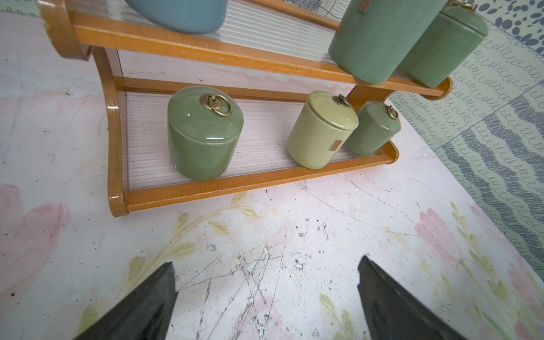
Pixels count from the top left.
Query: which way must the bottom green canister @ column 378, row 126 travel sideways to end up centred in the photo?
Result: left
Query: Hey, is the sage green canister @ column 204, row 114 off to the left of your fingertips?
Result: yes
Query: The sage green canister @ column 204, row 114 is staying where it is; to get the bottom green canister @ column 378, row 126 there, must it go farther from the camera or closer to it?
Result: closer
